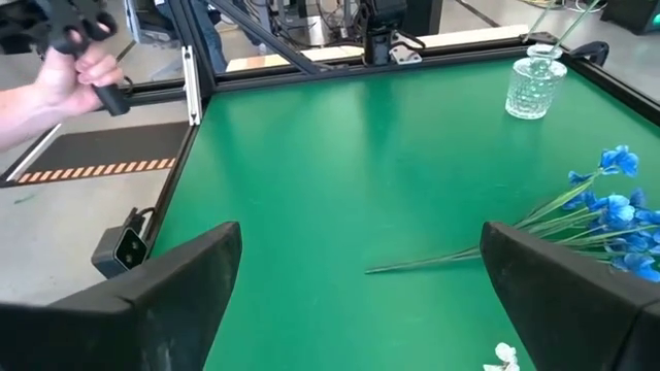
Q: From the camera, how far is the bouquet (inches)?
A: 13.3
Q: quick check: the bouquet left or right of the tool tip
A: right
